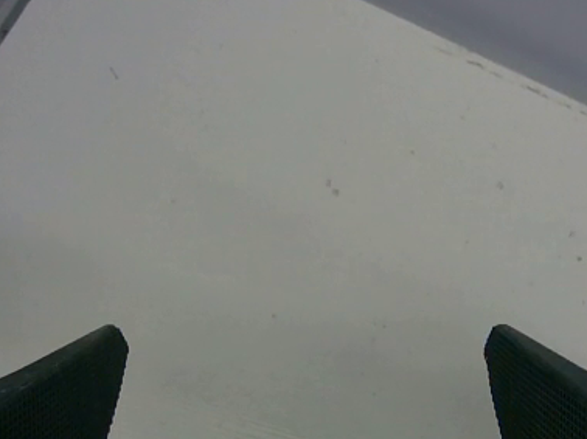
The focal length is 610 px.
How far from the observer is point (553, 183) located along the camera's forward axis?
2.047 ft

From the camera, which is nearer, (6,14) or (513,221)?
(6,14)

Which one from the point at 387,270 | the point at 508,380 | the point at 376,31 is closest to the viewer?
the point at 508,380

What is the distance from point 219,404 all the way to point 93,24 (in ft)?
1.153

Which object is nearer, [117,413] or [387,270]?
[117,413]

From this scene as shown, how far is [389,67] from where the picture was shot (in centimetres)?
63.2

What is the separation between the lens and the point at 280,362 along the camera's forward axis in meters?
0.466

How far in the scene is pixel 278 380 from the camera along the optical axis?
459mm

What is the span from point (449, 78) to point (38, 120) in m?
0.405

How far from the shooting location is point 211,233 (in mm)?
499

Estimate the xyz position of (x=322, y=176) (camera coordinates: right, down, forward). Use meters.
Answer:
(0.026, -0.039, 0.551)

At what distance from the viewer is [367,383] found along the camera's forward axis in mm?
476

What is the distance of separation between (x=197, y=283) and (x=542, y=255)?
13.22 inches

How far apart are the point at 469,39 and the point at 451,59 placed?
0.156 feet

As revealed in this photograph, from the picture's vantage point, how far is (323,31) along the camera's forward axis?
0.629m

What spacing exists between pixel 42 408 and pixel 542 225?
0.570 m

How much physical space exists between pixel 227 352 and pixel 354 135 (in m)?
0.244

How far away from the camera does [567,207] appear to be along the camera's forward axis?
2.019 ft

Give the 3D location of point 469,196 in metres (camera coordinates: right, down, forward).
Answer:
(0.173, -0.023, 0.587)

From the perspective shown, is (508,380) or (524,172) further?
(524,172)

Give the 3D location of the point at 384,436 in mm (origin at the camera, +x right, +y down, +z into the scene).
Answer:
(71, 171, 460)

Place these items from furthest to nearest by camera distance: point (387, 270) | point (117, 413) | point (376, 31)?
point (376, 31), point (387, 270), point (117, 413)

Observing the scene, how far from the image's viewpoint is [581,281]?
0.579m
